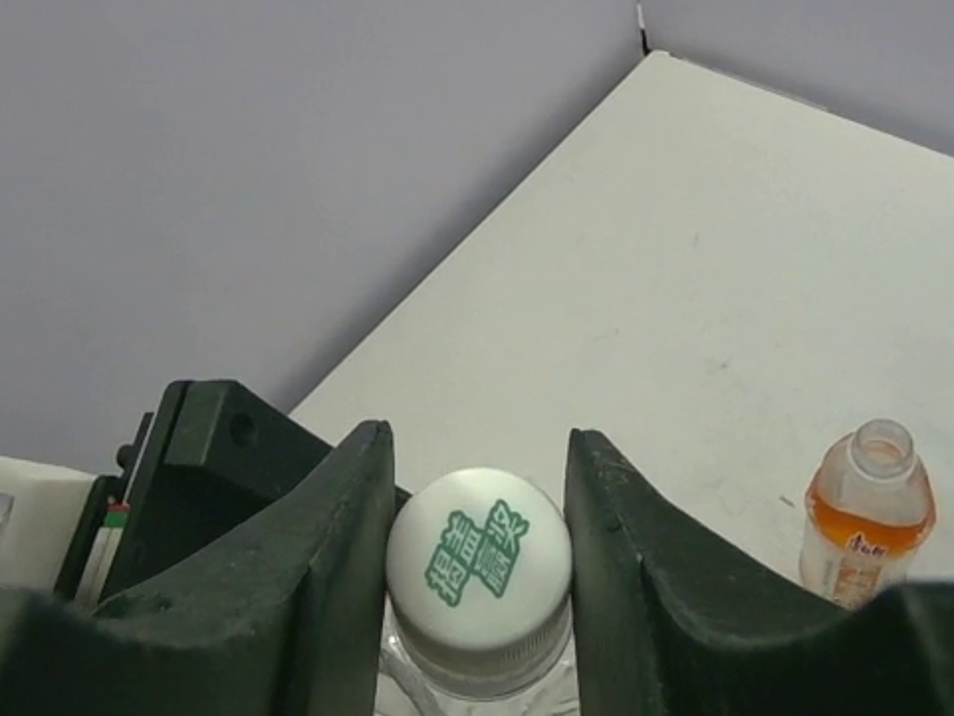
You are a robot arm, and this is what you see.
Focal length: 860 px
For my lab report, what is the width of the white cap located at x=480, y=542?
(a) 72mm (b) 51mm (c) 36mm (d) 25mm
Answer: d
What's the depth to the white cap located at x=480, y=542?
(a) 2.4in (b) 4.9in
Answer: b
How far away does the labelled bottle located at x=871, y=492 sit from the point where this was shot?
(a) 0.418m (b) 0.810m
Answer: a
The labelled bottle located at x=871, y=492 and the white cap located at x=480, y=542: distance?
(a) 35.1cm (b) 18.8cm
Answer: a
